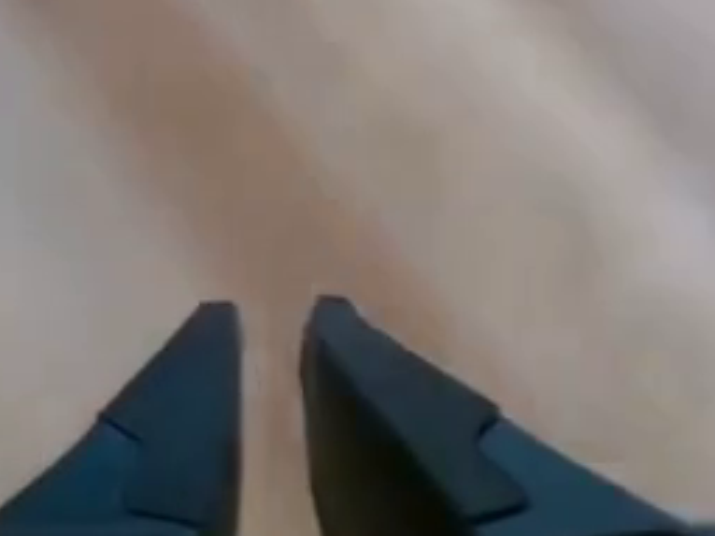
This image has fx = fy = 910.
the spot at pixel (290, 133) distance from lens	19.5 centimetres
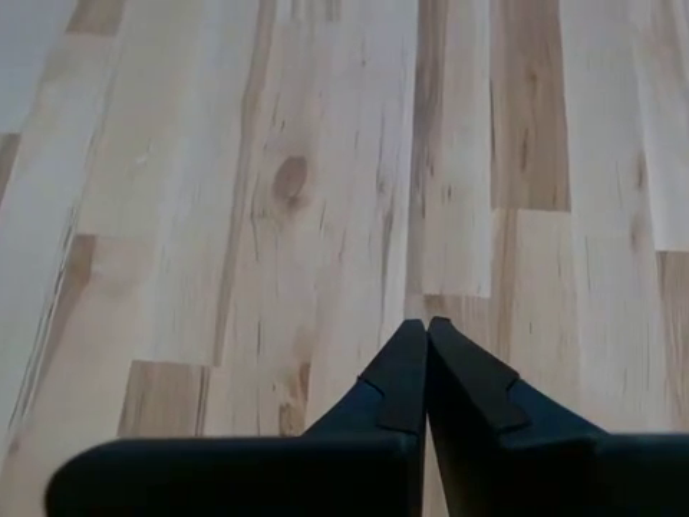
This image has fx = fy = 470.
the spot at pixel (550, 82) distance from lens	26.4 centimetres
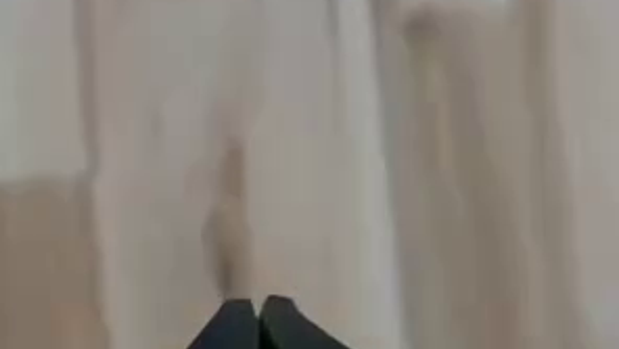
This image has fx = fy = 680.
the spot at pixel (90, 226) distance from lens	20.7 centimetres
